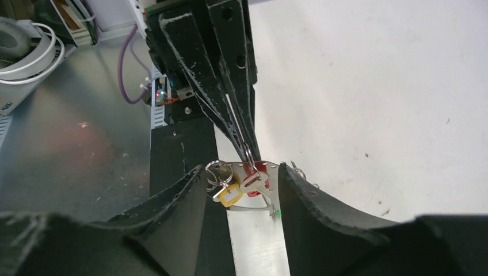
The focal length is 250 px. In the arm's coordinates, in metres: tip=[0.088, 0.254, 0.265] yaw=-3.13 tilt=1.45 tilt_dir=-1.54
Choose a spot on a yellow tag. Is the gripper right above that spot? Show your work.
Yellow tag: at (231, 194)
Going straight down, the gripper lands at: (265, 245)
Error right in the image ~ -0.018 m
Error up in the image ~ 0.009 m
Image right, in the arm's axes = (cos(yaw), sin(yaw)) = (cos(-3.13), sin(-3.13)) = (-1.000, -0.012)
Image up, in the arm's axes = (-sin(yaw), cos(yaw)) = (0.012, -1.000)
Move = error right * image right + error up * image up = -0.018 * (-1.000, -0.012) + 0.009 * (0.012, -1.000) = (0.018, -0.009) m
Goal = tip + move = (0.088, 0.254) + (0.018, -0.009) = (0.106, 0.245) m
Length of the move = sqrt(0.018**2 + (-0.009)**2) = 0.02012 m
Lined up (within 0.02 m)? 0.02012 >= 0.02, so no
